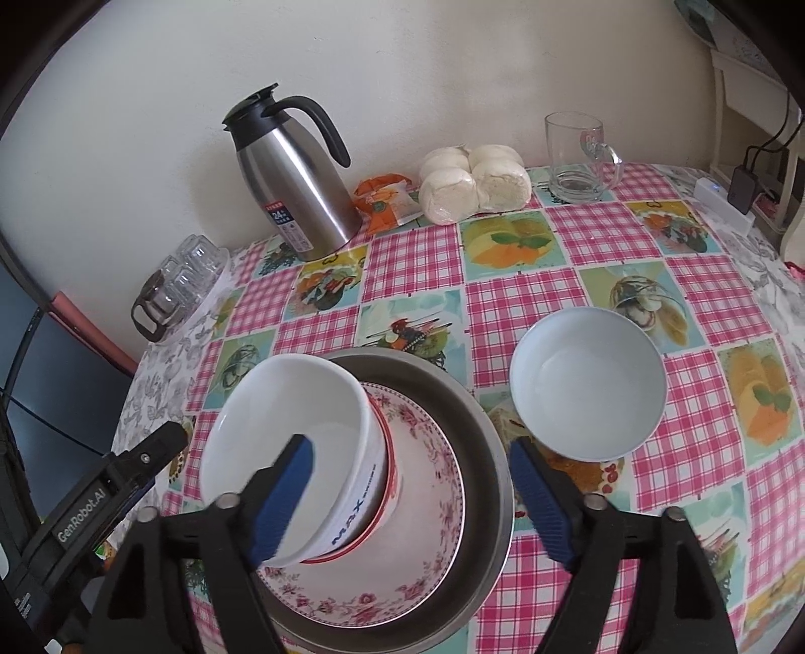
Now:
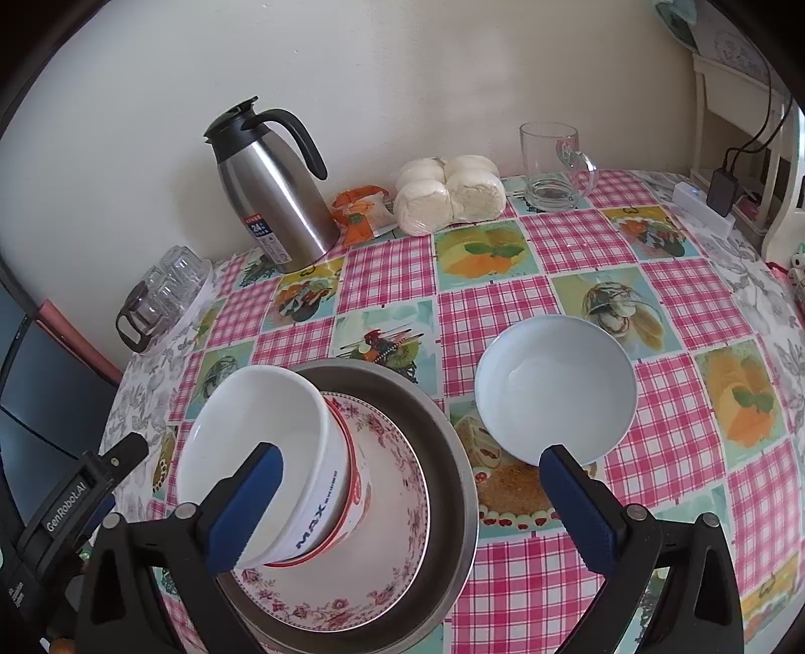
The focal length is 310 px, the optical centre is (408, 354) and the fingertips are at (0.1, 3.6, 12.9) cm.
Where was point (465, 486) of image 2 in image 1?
[501, 478]
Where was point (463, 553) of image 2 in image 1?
[498, 546]
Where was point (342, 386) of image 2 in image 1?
[372, 375]
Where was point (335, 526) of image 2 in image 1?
[372, 520]
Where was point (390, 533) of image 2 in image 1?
[420, 527]
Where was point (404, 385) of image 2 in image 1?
[438, 375]
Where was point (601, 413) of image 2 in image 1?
[631, 407]
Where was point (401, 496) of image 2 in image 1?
[433, 489]
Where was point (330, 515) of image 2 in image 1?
[367, 508]
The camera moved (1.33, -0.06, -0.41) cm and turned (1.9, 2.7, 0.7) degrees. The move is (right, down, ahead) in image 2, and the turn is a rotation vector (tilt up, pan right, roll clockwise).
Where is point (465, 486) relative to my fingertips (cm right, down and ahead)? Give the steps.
Same point in image 1: (501, 478)
Lens distortion: too large to triangulate
Estimated depth ≈ 16.4 cm
Right of the camera ≈ 3.3 cm
Down from the camera ≈ 7.6 cm
From the fingertips = (right, down, depth) − fingertips = (3.3, 7.6, 16.4) − (0.1, 3.6, 12.9) = (3.2, 4.0, 3.5) cm
Would the fingertips close on that exact spot? no
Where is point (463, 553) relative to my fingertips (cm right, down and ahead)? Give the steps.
Same point in image 1: (498, 546)
Lens distortion: too large to triangulate
Estimated depth ≈ 14.4 cm
Right of the camera ≈ 3.1 cm
Down from the camera ≈ 11.0 cm
From the fingertips = (right, down, depth) − fingertips = (3.1, 11.0, 14.4) − (0.1, 3.6, 12.9) = (3.0, 7.4, 1.5) cm
Would the fingertips close on that exact spot? no
